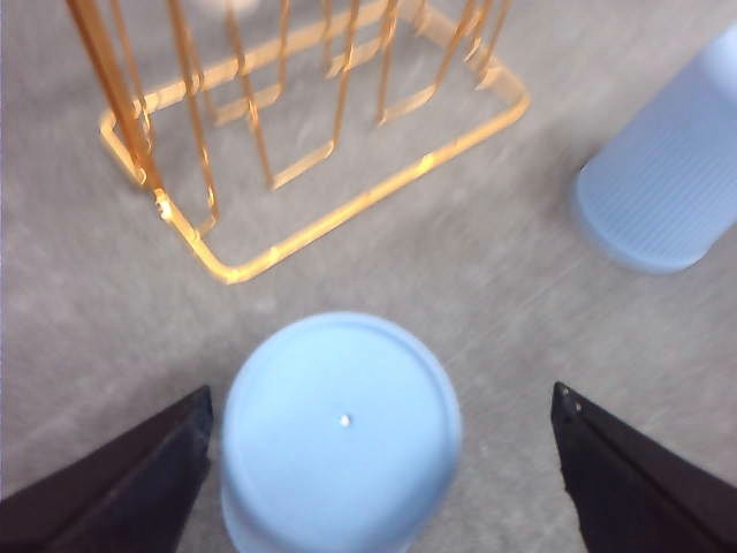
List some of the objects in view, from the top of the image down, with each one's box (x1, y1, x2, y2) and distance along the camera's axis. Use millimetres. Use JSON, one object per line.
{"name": "gold wire rack", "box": [67, 0, 530, 283], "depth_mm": 317}
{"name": "light blue cup", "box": [572, 24, 737, 273], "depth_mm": 260}
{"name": "light blue cup", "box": [222, 313, 462, 553], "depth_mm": 124}

